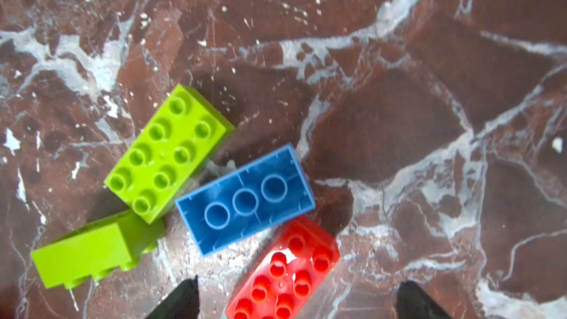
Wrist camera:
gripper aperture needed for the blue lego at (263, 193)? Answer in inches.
That'd be about 1.3 in.
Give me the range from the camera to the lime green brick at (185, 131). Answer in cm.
12.5 cm from the camera.
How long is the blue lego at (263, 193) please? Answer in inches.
About 2.5 in.
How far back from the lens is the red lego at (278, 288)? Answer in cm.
Maybe 13.2 cm.
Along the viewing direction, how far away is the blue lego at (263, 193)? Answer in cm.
12.4 cm, roughly.
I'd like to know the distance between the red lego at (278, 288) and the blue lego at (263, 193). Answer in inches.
It's about 2.0 in.
